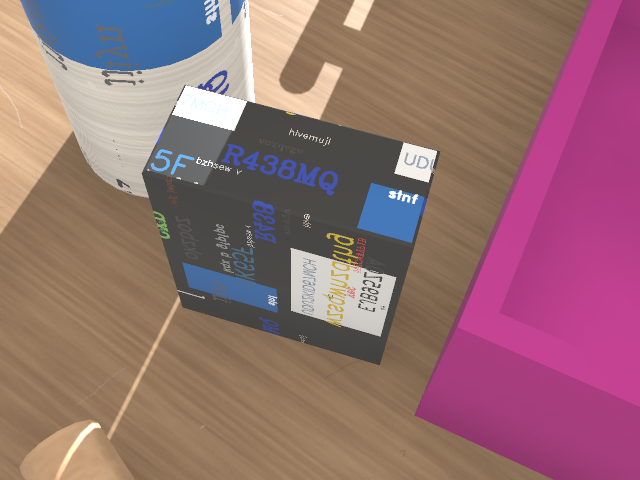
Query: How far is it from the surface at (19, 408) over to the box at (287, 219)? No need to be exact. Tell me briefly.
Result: I'd say 12 cm.
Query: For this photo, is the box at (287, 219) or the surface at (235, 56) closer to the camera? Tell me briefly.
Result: Closer: the box at (287, 219)
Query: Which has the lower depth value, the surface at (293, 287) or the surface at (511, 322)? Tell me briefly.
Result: It's the surface at (511, 322).
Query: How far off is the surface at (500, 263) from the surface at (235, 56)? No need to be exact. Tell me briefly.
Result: Just about 11 cm.
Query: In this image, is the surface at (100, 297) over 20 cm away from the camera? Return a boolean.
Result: True
